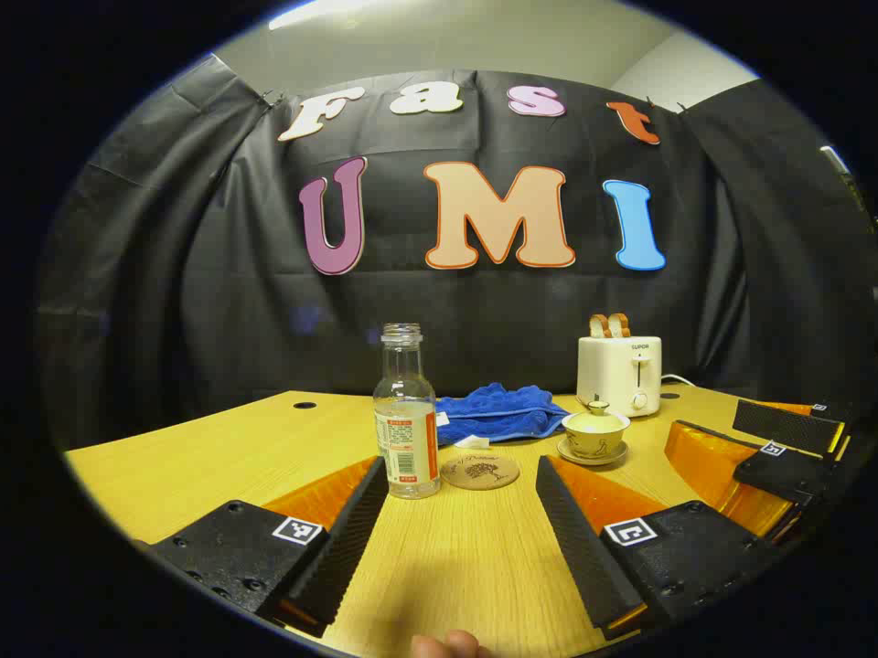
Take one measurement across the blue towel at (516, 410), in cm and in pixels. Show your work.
Real size ≈ 19.2 cm
Edge pixels: (447, 416), (561, 407)
Size in the image = sqrt((561 - 447)^2 + (416 - 407)^2) = 114 px
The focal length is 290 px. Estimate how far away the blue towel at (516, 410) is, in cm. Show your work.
Depth = focal length * real size / size in the image = 290 * 19.2 / 114 = 48.8 cm
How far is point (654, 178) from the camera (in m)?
0.628
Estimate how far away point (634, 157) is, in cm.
62.4
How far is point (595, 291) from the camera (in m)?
0.653
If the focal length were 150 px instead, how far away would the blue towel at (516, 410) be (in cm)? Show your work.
Depth = focal length * real size / size in the image = 150 * 19.2 / 114 = 25.3 cm
